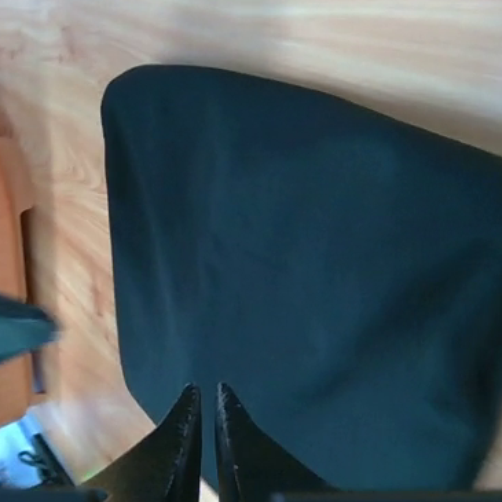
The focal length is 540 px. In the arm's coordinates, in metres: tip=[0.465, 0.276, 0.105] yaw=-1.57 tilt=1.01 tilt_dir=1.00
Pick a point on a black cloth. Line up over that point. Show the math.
Black cloth: pixel (330, 257)
Going straight down, the gripper lands at: (361, 338)
Error right in the image ≈ -0.017 m
Error up in the image ≈ 0.025 m
Image right, in the arm's axes = (cos(yaw), sin(yaw)) = (cos(-1.57), sin(-1.57)) = (0.001, -1.000)
Image up, in the arm's axes = (-sin(yaw), cos(yaw)) = (1.000, 0.001)
Move = error right · image right + error up · image up = -0.017 · (0.001, -1.000) + 0.025 · (1.000, 0.001) = (0.025, 0.017) m
Target = tip + move = (0.465, 0.276) + (0.025, 0.017) = (0.490, 0.293) m
Length of the move = √(0.025² + 0.017²) = 0.030 m
Lined up already (within 0.02 m)? 0.030 ≥ 0.02, so no
